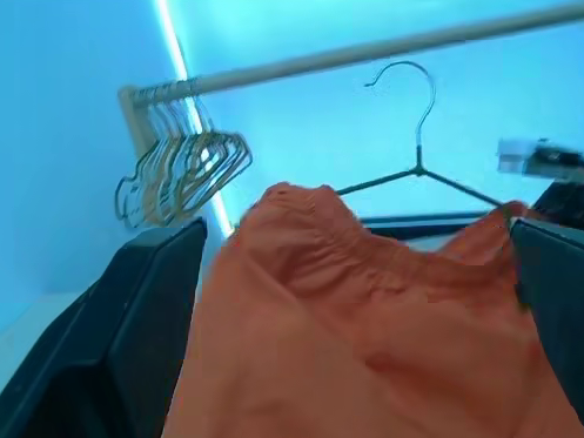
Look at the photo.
I'm wondering how far the spot at <115, 352> is from the spot at <139, 368>. Use centimetres. Number only. -> 0.7
The spot at <518, 234> vs the spot at <139, 368>: is the first one nearer the camera? True or false? -> false
What's the spatial distance between the spot at <95, 381> and the spot at <127, 359> in centimetres? Number only. -> 0.5
The spot at <127, 359> is how far from the camera in centimetres? Number only. -> 6.7
depth of the spot at <158, 392>
Use centimetres. Number only. -> 7.7
How far does the camera sit from the spot at <95, 381> in centimetres? Number only. -> 6.4
In this picture, how far from the camera is the spot at <51, 336> in centimetres? Number only. -> 6.7
How far is the spot at <158, 392> away from the spot at <51, 336> in centimetres? Number only. -> 2.0
